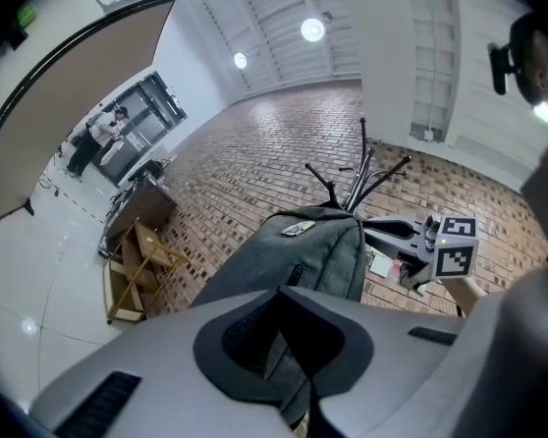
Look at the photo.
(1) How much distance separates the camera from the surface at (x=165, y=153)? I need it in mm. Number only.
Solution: 2983
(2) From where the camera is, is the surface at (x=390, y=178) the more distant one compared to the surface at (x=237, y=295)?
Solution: Yes
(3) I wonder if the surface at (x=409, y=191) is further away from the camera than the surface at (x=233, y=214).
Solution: No
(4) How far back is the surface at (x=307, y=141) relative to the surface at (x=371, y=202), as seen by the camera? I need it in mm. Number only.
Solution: 579
